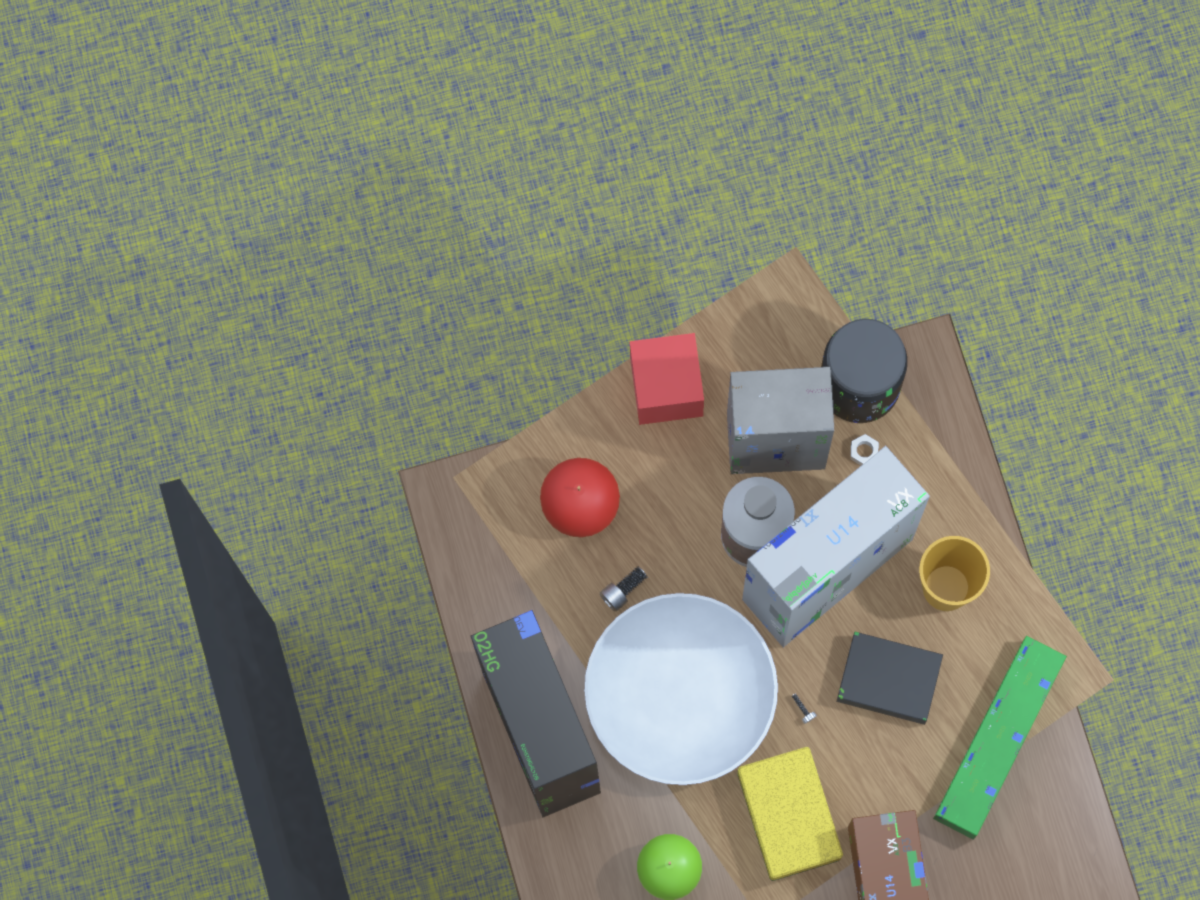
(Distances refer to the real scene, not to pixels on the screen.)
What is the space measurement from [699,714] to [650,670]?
0.207 feet

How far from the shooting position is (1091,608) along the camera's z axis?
379.3 centimetres

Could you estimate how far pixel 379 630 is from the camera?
3.801 m

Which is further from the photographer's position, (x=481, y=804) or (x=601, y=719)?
(x=481, y=804)

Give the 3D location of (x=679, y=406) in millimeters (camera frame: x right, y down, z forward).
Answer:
(76, -42, 3166)

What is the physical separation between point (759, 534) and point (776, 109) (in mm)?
991

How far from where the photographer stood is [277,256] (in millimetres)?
3902

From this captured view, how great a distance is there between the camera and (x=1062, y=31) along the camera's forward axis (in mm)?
3948

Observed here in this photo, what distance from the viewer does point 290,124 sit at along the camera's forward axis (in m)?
3.938

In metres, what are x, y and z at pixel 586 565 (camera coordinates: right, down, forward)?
(-0.013, 0.111, 3.190)

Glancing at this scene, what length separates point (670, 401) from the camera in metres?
3.155

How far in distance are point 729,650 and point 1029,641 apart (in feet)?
0.933

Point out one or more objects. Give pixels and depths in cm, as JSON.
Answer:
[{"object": "box", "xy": [537, 713], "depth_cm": 293.2}, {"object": "bolt", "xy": [622, 589], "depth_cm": 316.6}]

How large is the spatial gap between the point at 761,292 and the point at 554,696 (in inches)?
20.70

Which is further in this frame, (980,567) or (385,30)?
(385,30)

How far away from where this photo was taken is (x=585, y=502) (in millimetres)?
3133

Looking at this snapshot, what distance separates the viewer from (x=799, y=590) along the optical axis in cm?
297.1
